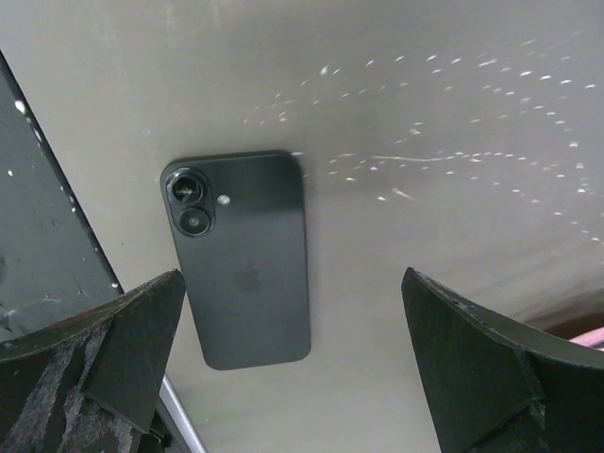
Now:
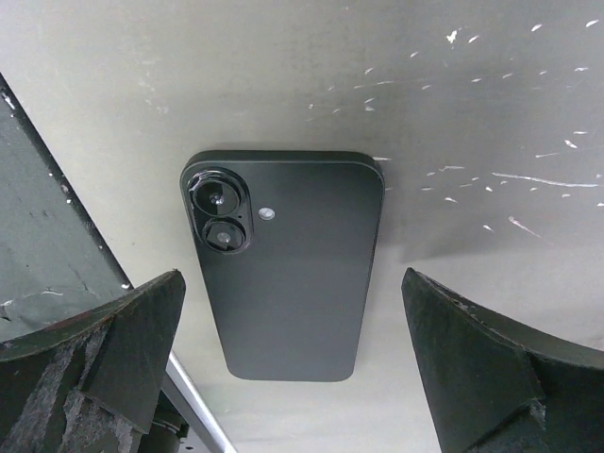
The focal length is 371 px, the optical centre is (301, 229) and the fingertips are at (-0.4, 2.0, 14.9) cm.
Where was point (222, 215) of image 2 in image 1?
[192, 203]
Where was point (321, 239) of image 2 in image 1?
[266, 217]
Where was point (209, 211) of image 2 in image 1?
[182, 201]
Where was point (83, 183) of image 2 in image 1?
[85, 193]
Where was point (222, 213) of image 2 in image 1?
[192, 202]
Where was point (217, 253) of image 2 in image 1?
[189, 237]
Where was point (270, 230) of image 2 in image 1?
[227, 213]
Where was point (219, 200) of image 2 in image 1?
[189, 191]
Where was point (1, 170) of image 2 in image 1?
[24, 187]
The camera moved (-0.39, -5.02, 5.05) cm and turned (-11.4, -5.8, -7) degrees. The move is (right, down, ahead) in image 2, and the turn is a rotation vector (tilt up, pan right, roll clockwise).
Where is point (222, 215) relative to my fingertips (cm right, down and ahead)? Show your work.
Match in image 1: (192, 203)
Lens distortion: small
Without the rotation = (192, 203) rotated by (11.4, 5.8, 7) degrees = (237, 117)
Shift in y = 117 - 215 = -98 px
Pixels from centre = 117 - 229 = -112 px
Depth = (focal length * move down - pixels from centre * move ahead) / shift = (371 * (-5.02) - (-112) * 5.05) / (-98) = (-1862.42 - (-565.6)) / (-98) = -1296.82 / (-98) = 13.2 cm
Right of the camera = (x - centre x) * depth / focal length = (222 - 301) * 13.2 / 371 = -2.8 cm
Down from the camera = (y - centre y) * depth / focal length = (215 - 229) * 13.2 / 371 = -0.5 cm
Offset = (right, down, depth) - fingertips = (-2.8, -0.5, 13.2) - (-0.4, 2.0, 14.9) = (-2.4, -2.5, -1.7) cm
If I closed now, would that point be between the fingertips? no
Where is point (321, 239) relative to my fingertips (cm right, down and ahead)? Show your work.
Match in image 1: (266, 217)
Lens distortion: small
Without the rotation = (266, 217) rotated by (11.4, 5.8, 7) degrees = (310, 140)
Shift in y = 140 - 239 = -99 px
Pixels from centre = 140 - 229 = -89 px
Depth = (focal length * move down - pixels from centre * move ahead) / shift = (371 * (-5.02) - (-89) * 5.05) / (-99) = (-1862.42 - (-449.45)) / (-99) = -1412.97 / (-99) = 14.3 cm
Right of the camera = (x - centre x) * depth / focal length = (321 - 301) * 14.3 / 371 = 0.8 cm
Down from the camera = (y - centre y) * depth / focal length = (239 - 229) * 14.3 / 371 = 0.4 cm
Offset = (right, down, depth) - fingertips = (0.8, 0.4, 14.3) - (-0.4, 2.0, 14.9) = (1.2, -1.6, -0.6) cm
If I closed now, would that point be between the fingertips? maybe
